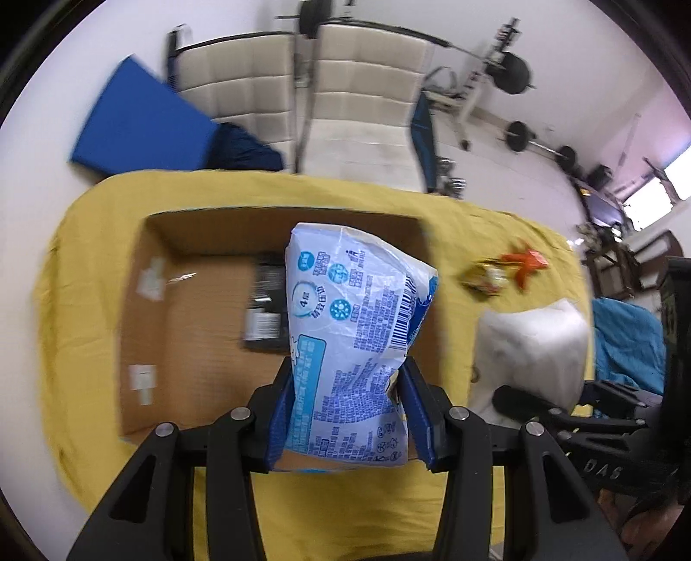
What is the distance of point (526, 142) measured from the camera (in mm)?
1506

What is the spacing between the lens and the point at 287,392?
0.285ft

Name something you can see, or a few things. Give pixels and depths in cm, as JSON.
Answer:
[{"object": "open cardboard box", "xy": [186, 328], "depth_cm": 30.1}, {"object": "blue-and-white printed pack", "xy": [350, 337], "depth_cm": 8.7}, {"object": "dark packet", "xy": [266, 311], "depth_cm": 31.1}]

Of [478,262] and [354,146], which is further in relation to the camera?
[354,146]

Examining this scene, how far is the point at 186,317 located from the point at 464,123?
90.99 inches

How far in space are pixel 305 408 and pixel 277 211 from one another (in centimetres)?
21.9

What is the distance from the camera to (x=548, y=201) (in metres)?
1.596

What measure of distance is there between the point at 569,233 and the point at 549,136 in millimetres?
1084

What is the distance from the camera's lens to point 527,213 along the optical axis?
1.481 meters

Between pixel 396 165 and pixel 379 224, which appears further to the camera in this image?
pixel 396 165

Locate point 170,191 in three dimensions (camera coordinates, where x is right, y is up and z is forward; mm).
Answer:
(-301, 173, 353)

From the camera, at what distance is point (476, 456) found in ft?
0.174

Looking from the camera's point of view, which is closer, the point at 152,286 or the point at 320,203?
the point at 152,286

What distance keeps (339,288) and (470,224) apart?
0.416 metres

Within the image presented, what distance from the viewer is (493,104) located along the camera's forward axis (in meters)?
1.589

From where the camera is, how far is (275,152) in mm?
745

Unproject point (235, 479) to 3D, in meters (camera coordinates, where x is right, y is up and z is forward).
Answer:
(-0.026, -0.044, 0.046)

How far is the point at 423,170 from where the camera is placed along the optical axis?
1.247 meters
